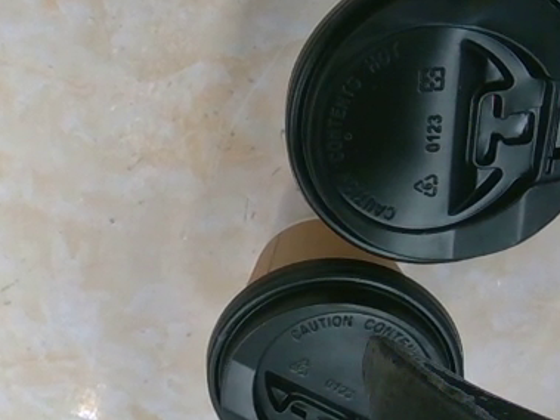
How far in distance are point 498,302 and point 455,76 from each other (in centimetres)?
16.7

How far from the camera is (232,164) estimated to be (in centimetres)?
29.6

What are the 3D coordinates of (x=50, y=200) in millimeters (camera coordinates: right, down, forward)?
(-112, -5, 302)

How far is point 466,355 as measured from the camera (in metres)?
0.329

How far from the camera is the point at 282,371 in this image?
0.714 ft

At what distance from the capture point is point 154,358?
33.2 centimetres

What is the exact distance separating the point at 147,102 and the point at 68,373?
15.8 cm

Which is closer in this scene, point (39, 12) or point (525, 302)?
point (39, 12)

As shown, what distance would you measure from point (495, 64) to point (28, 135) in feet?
0.678

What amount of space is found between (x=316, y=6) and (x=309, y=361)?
146mm

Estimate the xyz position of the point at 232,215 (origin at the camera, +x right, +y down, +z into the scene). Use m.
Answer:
(-0.023, 0.003, 0.304)

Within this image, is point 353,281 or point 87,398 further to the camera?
point 87,398

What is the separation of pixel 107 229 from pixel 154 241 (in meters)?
0.024

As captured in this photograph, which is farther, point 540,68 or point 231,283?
point 231,283

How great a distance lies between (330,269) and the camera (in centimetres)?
21.4

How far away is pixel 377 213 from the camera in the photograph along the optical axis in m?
0.199

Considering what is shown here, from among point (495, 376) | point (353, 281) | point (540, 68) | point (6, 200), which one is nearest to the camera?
point (540, 68)

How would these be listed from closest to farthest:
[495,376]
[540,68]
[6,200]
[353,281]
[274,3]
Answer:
1. [540,68]
2. [353,281]
3. [274,3]
4. [6,200]
5. [495,376]

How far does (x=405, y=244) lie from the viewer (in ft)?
0.663

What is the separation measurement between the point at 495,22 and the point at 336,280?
0.284ft

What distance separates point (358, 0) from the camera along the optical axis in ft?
0.608

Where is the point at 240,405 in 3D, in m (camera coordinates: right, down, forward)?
(-0.014, 0.069, 0.221)

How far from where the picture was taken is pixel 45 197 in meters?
0.302
